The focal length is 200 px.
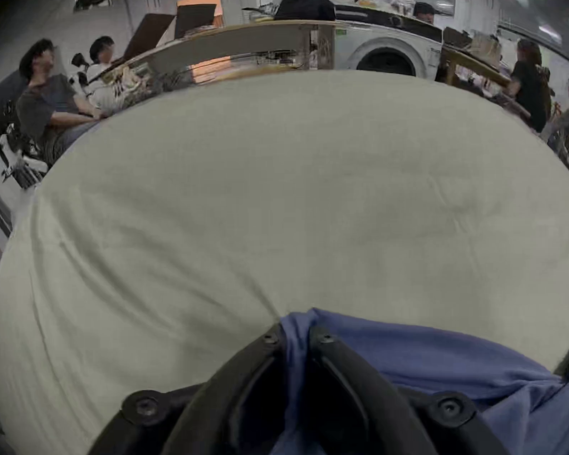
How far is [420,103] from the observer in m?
0.301

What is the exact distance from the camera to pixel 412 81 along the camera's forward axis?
0.454 metres

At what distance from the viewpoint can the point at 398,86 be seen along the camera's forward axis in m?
0.383

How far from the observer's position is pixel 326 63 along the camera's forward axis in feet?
2.539

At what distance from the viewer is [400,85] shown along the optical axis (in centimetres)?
39.6
